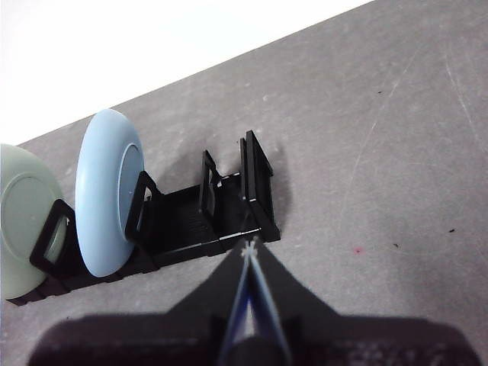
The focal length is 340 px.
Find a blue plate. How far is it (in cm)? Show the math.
Pixel: (110, 162)
Opposite edges: (96, 276), (117, 112)
Apparent size = √((117 − 96)² + (276 − 112)²) = 165 px
Actual size ≈ 18.1 cm
Depth = focal length × actual size ÷ apparent size = 340 × 18.1 ÷ 165 = 37.3 cm
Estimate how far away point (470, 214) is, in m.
0.337
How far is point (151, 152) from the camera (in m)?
0.628
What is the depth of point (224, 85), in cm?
69.0
